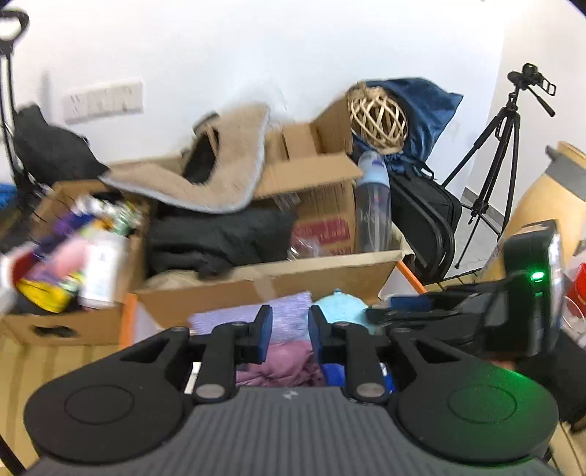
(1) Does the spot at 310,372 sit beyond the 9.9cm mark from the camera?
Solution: Yes.
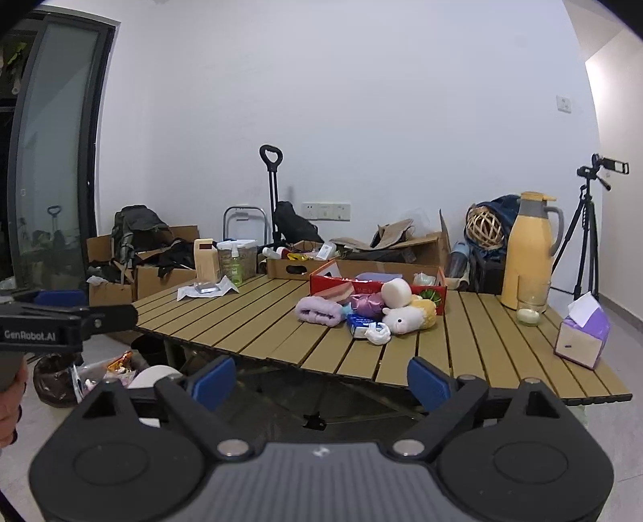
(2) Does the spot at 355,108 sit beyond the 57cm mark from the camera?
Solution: Yes.
